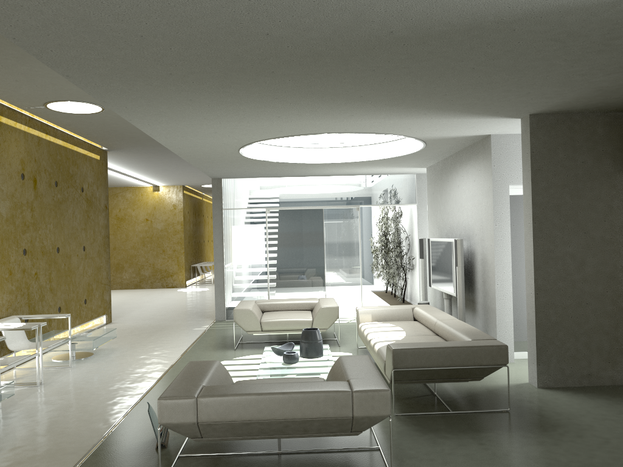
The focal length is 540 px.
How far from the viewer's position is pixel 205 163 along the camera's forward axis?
821 cm

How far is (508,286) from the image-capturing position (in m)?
6.36

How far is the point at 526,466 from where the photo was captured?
3.56m

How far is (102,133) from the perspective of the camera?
28.5ft

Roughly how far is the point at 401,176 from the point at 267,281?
323 centimetres

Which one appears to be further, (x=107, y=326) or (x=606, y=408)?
(x=107, y=326)

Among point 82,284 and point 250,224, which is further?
point 250,224

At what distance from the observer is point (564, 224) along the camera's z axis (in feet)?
17.5

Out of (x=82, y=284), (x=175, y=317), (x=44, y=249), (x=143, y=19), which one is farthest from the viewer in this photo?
(x=175, y=317)

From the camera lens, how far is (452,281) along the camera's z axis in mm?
7307

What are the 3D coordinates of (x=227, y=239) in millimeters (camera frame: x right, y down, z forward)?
(-1598, 110, 10234)

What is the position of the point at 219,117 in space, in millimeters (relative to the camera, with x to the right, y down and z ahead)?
(-865, -1093, 5062)

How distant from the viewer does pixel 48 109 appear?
277 inches

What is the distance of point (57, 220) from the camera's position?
8.15 m

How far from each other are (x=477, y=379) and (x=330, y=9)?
3.50 metres

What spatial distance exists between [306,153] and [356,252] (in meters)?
2.64

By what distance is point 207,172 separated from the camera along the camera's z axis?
30.4 feet

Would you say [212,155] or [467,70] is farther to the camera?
[212,155]

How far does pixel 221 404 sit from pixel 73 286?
20.4 feet

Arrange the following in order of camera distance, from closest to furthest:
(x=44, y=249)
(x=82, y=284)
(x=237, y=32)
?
(x=237, y=32) → (x=44, y=249) → (x=82, y=284)

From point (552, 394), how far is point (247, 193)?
6.64m

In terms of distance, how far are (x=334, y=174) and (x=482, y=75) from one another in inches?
248

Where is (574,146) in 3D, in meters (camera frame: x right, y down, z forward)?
(2.60, -0.86, 5.34)
